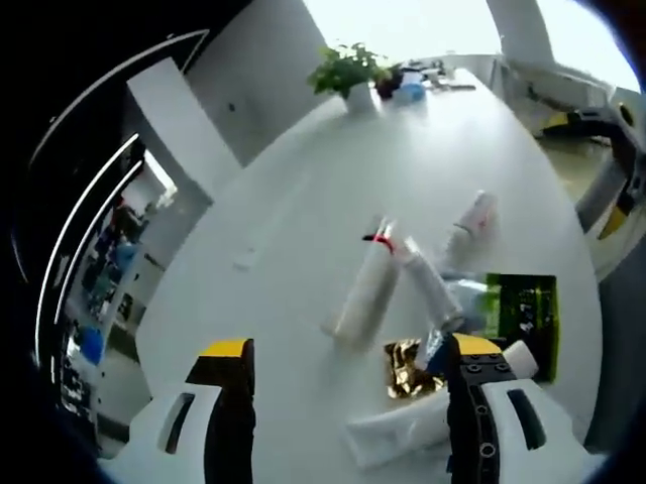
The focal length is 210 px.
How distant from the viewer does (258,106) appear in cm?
214.1

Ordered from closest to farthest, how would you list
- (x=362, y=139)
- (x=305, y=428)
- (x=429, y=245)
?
(x=305, y=428) → (x=429, y=245) → (x=362, y=139)

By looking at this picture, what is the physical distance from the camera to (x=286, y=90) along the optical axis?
1.94 metres

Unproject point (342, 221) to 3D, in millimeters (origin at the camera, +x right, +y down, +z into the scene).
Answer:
(-1, -45, 363)

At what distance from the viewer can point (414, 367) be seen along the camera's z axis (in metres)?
0.18

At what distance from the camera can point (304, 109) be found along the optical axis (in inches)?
84.45

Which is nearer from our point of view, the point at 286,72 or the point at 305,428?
the point at 305,428

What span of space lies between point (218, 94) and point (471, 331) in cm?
334.7

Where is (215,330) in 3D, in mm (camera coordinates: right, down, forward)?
(-237, 153, 324)

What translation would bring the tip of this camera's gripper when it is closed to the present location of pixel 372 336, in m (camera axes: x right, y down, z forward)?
(0.035, 0.047, 0.096)

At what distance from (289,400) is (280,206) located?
0.42 meters

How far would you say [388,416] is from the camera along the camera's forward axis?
0.16 m

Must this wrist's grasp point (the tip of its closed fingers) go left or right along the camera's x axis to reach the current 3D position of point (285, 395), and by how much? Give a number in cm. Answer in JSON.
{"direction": "left", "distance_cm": 6.8}

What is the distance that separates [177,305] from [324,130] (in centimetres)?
83.1

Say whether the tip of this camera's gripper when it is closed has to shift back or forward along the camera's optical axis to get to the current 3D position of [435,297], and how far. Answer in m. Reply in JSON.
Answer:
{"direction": "forward", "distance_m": 0.064}

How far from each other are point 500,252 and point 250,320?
0.37m

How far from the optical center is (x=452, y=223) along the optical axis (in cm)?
26.7

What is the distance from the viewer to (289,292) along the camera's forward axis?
310 millimetres

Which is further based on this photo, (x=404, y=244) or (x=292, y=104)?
(x=292, y=104)

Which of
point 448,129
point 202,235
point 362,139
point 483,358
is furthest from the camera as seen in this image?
point 202,235

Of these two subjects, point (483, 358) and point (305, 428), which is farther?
point (305, 428)

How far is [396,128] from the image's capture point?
54.4cm

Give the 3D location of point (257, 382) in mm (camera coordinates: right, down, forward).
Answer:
(-115, 182, 230)

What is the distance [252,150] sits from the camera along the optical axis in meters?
2.73

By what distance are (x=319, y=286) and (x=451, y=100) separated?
2.631 feet

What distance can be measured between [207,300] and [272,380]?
26.6cm

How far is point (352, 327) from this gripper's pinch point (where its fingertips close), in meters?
0.10
